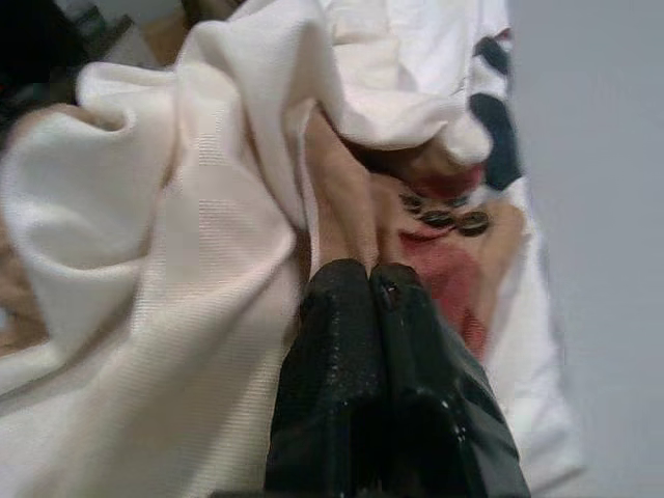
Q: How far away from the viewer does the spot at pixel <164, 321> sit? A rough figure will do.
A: Roughly 0.08 m
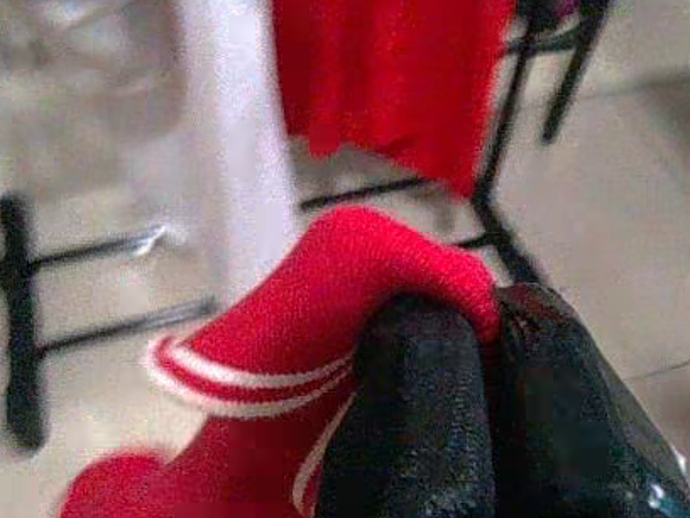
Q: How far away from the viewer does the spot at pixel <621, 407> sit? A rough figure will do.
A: Roughly 0.07 m
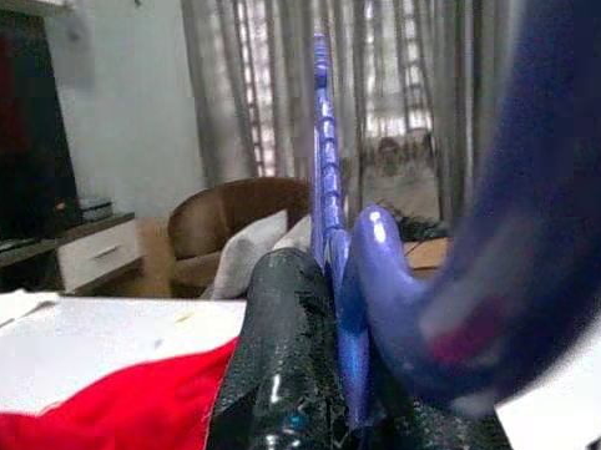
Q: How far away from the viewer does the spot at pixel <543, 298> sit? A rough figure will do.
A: Roughly 0.07 m
